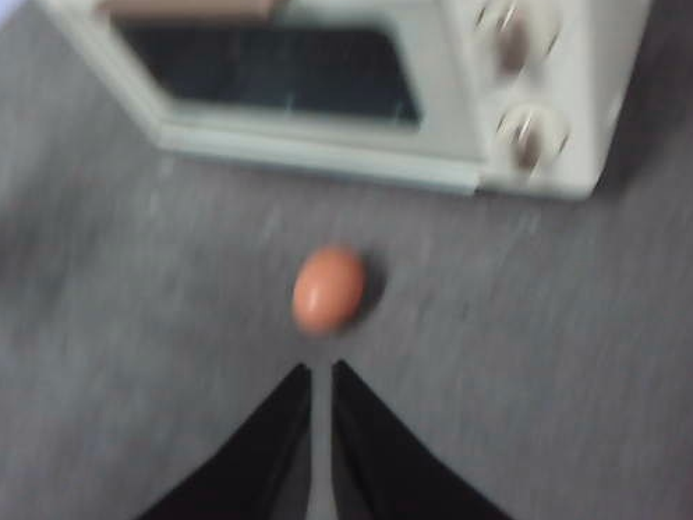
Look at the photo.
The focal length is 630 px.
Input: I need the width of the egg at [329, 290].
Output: ~1.7 in
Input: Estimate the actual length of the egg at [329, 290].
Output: ~2.4 in
